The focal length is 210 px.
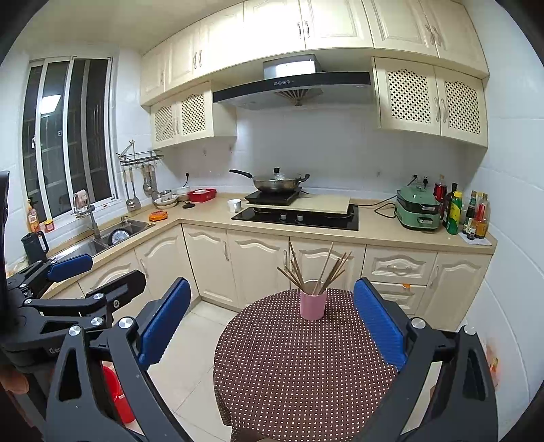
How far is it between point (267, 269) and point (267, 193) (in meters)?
0.48

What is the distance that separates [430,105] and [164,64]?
1876 mm

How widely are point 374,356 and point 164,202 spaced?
1.77 metres

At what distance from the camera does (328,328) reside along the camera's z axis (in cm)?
55.6

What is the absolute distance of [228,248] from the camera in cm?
129.3

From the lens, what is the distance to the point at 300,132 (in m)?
1.42

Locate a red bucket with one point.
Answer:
(116, 394)

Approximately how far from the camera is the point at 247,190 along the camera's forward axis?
1.77 meters

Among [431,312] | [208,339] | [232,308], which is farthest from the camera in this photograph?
[232,308]

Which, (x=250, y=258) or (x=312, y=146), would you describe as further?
(x=312, y=146)

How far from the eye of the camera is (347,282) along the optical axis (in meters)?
1.05

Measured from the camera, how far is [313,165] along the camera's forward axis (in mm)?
1468

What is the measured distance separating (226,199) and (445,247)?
1.62 m

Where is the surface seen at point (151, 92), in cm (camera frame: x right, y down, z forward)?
(-100.6, -109.0, 129.9)

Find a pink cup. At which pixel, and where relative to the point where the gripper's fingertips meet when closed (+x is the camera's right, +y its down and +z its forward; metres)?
(313, 304), offset (0.122, 0.205, 0.443)

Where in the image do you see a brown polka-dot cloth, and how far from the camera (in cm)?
(299, 371), 42.7 cm

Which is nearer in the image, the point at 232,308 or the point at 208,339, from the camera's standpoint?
the point at 208,339

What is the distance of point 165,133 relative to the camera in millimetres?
1525

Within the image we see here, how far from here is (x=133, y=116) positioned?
136.0 centimetres

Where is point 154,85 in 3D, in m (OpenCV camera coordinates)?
(-0.968, -1.130, 1.267)
